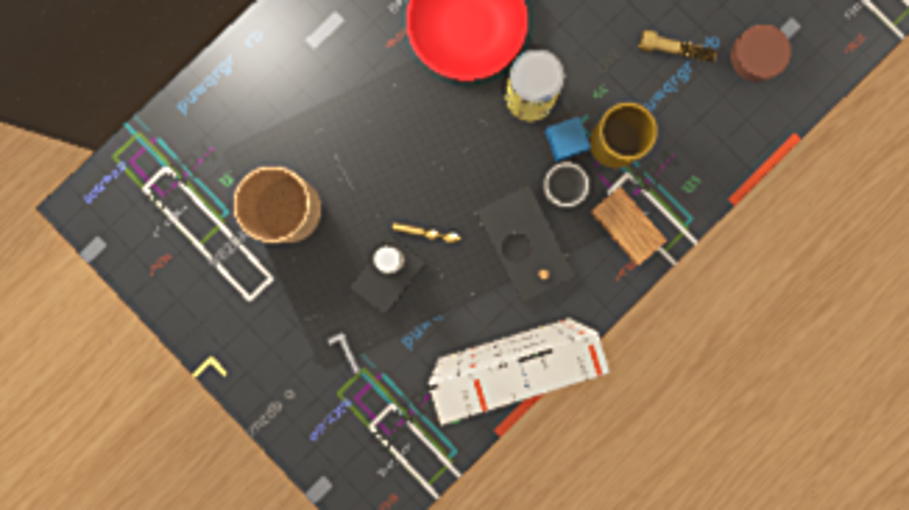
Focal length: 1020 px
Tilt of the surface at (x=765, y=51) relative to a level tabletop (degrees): 0
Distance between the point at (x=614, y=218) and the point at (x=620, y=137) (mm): 94
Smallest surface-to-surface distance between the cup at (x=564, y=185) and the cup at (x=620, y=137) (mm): 28
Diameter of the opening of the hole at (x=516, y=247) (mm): 33
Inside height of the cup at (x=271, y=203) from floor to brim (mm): 93
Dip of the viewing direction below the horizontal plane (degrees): 89
